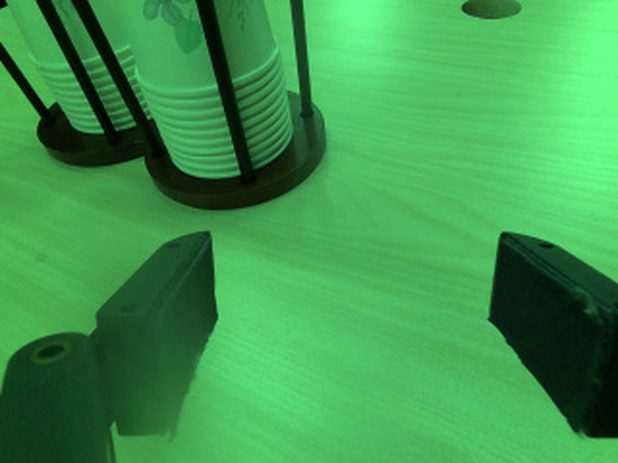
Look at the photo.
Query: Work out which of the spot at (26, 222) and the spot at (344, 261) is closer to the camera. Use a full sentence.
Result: Of the spot at (26, 222) and the spot at (344, 261), the camera is closer to the spot at (344, 261).
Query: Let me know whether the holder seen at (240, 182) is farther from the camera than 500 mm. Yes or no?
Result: no
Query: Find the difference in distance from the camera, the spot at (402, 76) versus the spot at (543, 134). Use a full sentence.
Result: The extra depth of the spot at (402, 76) over the spot at (543, 134) is 60 mm.
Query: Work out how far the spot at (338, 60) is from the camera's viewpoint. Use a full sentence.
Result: Seen from the camera, the spot at (338, 60) lies at a depth of 323 mm.
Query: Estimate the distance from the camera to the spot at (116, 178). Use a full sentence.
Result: Along the camera's viewing axis, the spot at (116, 178) is 253 mm out.
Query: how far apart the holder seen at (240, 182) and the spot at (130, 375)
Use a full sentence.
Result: The spot at (130, 375) lies at a distance from the holder seen at (240, 182) of about 158 mm.
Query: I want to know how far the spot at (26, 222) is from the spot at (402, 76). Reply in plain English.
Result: Straight-line distance, the spot at (26, 222) to the spot at (402, 76): 256 mm.
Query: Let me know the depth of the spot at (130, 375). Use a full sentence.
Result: Seen from the camera, the spot at (130, 375) lies at a depth of 68 mm.
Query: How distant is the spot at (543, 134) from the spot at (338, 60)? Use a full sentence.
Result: The spot at (543, 134) lies at a distance from the spot at (338, 60) of about 160 mm.
